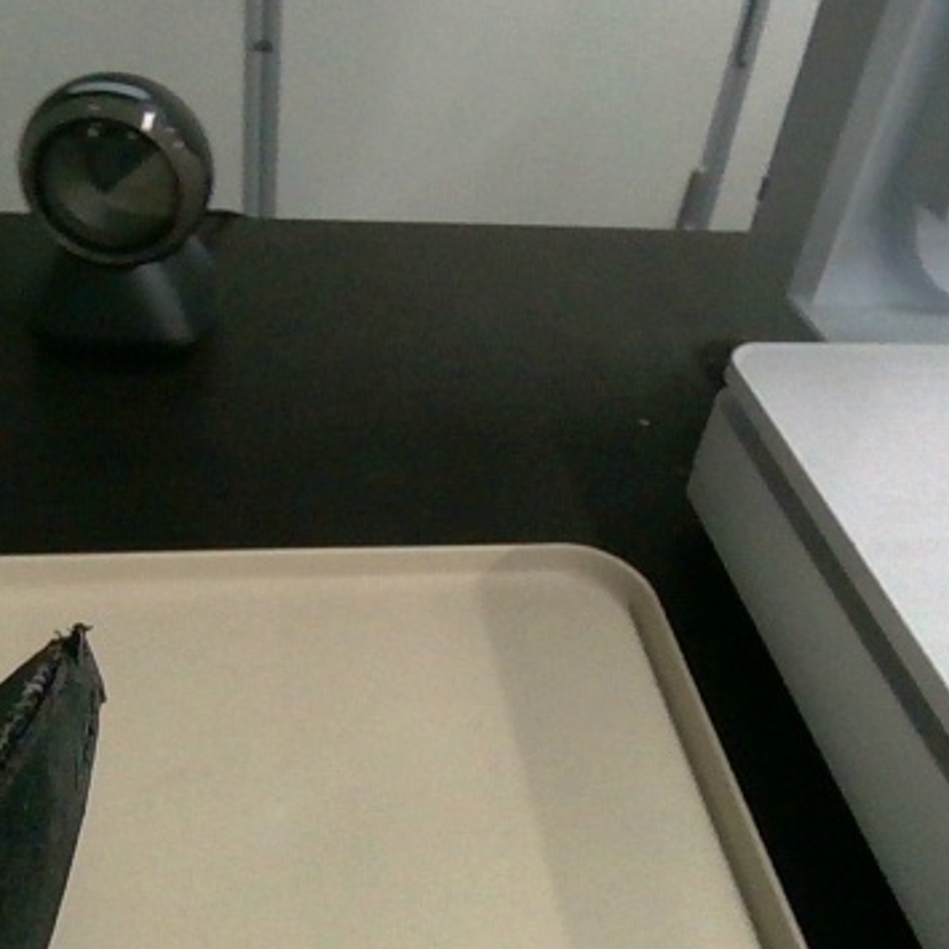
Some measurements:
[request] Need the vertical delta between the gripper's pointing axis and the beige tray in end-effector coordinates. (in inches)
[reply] In the gripper's frame, the beige tray sits relative to its pointing line, up or down, at 8.7 in down.
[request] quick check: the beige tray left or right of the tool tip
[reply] Compared with the jaws, the beige tray is off to the left.
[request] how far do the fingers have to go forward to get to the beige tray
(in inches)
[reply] Measured along the approach axis, the fingertips are short of the beige tray by 6.7 in.
